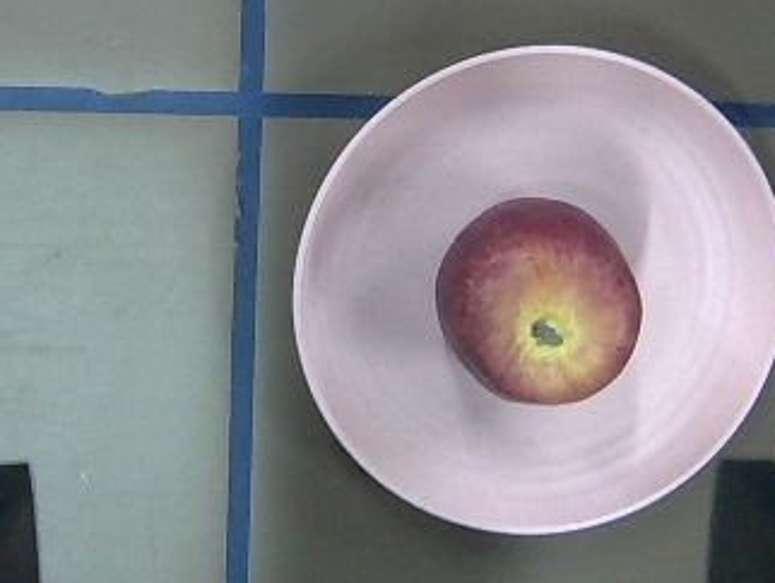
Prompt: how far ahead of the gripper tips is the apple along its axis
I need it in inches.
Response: That'd be 9.4 inches.

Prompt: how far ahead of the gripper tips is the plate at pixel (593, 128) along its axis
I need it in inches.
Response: That'd be 11.9 inches.

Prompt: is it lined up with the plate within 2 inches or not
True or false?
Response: false

